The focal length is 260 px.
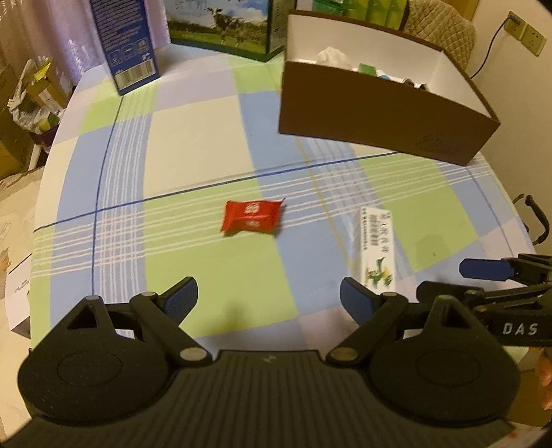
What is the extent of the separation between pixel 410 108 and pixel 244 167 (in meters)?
0.234

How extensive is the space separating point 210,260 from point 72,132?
0.367 meters

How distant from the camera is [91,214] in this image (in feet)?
0.917

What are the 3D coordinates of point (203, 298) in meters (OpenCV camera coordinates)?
(-0.067, 0.080, 0.245)

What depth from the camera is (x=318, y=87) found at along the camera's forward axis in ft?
0.903

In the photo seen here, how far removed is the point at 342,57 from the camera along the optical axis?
37.9cm

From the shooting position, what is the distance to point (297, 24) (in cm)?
38.6

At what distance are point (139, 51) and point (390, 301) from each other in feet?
1.646

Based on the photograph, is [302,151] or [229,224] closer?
[229,224]

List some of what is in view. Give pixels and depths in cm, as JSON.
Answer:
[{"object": "red sachet", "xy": [252, 216], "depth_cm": 26.2}]

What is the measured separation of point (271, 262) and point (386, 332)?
0.656 feet

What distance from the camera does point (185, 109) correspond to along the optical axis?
0.373 meters

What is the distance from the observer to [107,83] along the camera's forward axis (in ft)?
1.352

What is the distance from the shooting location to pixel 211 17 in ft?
1.285

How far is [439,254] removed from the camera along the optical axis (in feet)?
0.907

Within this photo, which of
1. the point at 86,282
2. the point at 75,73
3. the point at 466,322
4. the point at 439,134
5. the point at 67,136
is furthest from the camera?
the point at 75,73

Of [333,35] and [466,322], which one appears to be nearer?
[466,322]

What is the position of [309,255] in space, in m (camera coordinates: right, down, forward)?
(0.043, 0.039, 0.273)
